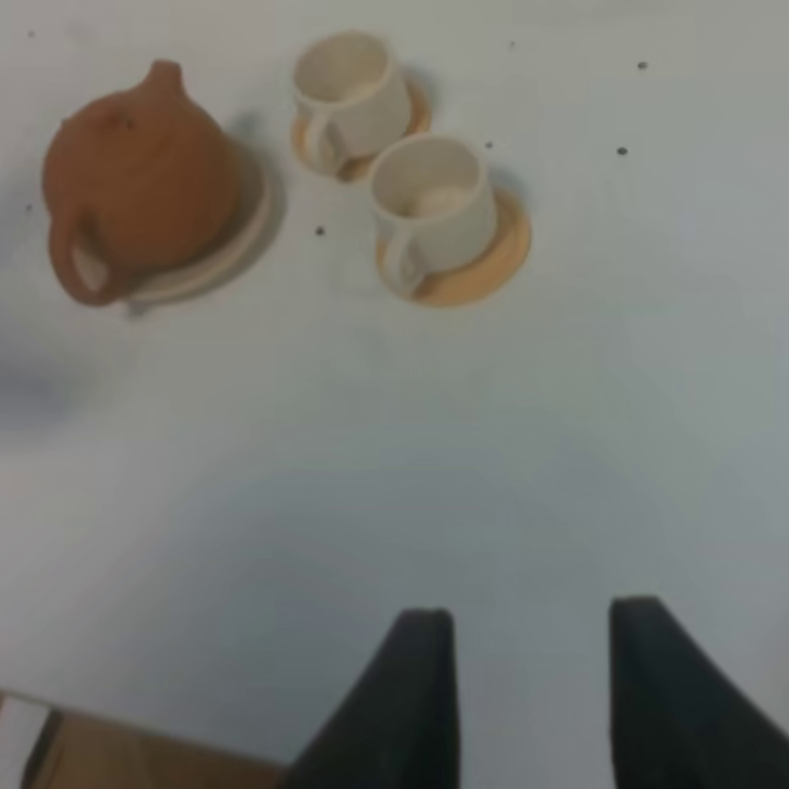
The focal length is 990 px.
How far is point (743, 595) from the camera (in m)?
0.373
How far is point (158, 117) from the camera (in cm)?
45.9
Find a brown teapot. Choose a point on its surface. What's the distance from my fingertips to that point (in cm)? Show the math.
Where the fingertips would meet: at (520, 655), depth ≈ 12.0 cm
Brown teapot: at (140, 168), depth ≈ 44.8 cm
Ahead = object depth - fingertip depth = 44.8 - 12.0 = 32.8 cm
Right of the fingertips ≈ -15.8 cm
Down from the fingertips ≈ -13.5 cm
Distance = √(ahead² + right² + down²) = √(32.8² + (-15.8)² + (-13.5)²) = 38.8 cm
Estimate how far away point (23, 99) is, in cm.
60.2
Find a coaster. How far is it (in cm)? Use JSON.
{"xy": [464, 286], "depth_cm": 46.6}
